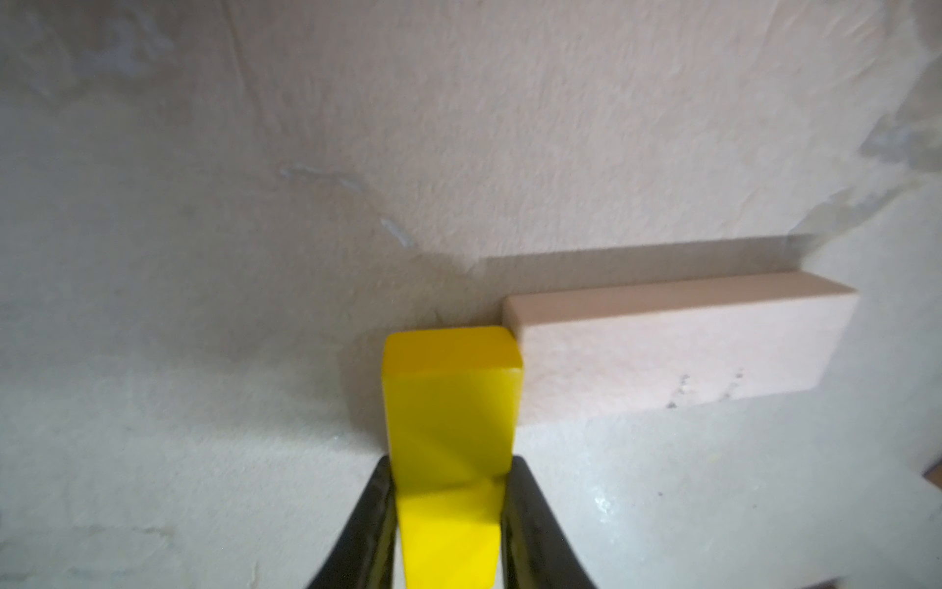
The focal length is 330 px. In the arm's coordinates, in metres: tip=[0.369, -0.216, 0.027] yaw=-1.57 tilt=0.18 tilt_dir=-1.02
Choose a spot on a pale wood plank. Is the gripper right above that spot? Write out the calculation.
Pale wood plank: pixel (663, 352)
Spot straight below the gripper: (460, 474)
Error right in the image ≈ 0.050 m
Error up in the image ≈ 0.037 m
Image right, in the arm's axes = (cos(yaw), sin(yaw)) = (cos(-1.57), sin(-1.57)) = (0.001, -1.000)
Image up, in the arm's axes = (-sin(yaw), cos(yaw)) = (1.000, 0.001)
Move = error right × image right + error up × image up = 0.050 × (0.001, -1.000) + 0.037 × (1.000, 0.001) = (0.037, -0.050) m
Target = tip + move = (0.369, -0.216) + (0.037, -0.050) = (0.406, -0.266) m
Length of the move = √(0.037² + (-0.050)²) = 0.062 m
Lined up (within 0.02 m)? 0.062 ≥ 0.02, so no
